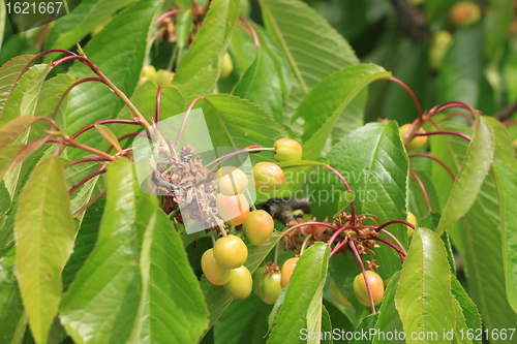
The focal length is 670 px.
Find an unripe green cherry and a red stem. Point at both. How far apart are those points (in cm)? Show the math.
Unripe green cherry: at (259, 227), depth ≈ 29.7 cm
Red stem: at (364, 275), depth ≈ 31.2 cm
Gap across the image ≈ 5.4 cm
Depth gap = 31.2 − 29.7 = 1.5 cm
Straight-line distance = √(gap across the image² + depth gap²) = √(5.4² + 1.5²) = 5.6 cm
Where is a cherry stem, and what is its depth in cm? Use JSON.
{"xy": [110, 86], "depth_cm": 30.2}
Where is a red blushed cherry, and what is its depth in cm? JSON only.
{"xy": [233, 208], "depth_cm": 28.9}
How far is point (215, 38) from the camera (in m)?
0.349
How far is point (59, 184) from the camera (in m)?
0.243
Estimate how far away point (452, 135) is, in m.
0.416
